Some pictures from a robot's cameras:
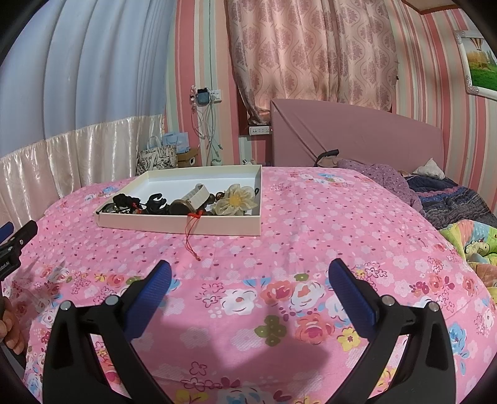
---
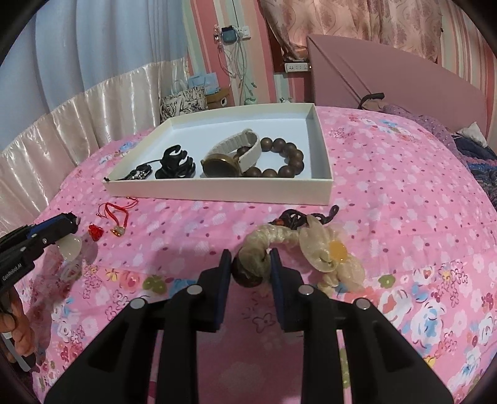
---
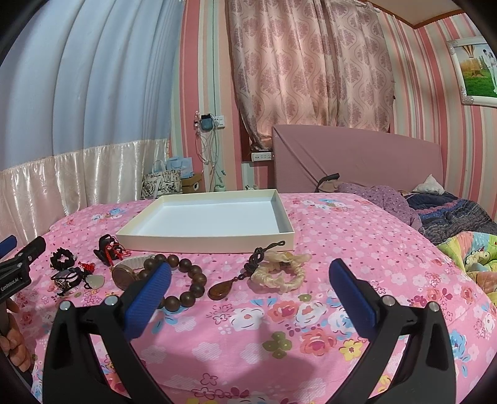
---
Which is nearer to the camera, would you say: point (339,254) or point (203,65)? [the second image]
Point (339,254)
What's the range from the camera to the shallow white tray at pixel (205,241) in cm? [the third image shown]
29.2 cm
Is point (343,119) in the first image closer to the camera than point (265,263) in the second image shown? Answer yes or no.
No
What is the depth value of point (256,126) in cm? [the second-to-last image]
34.1 cm
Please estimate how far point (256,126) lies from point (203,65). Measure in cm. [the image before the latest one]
106.2 cm
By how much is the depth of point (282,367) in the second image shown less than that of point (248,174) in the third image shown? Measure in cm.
132.0 cm
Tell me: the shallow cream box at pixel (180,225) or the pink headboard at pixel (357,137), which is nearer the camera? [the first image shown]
The shallow cream box
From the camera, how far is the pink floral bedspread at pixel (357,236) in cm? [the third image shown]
30.7 cm
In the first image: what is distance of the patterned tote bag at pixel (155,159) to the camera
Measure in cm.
92.9 cm
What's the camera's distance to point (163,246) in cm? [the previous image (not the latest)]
17.5 cm
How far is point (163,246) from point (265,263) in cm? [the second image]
11.5 cm
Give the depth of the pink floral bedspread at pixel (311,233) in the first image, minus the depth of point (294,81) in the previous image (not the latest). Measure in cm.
-74.9 cm
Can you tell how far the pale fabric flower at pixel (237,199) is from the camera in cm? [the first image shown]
30.1 cm
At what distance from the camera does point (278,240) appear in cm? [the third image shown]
29.2 cm
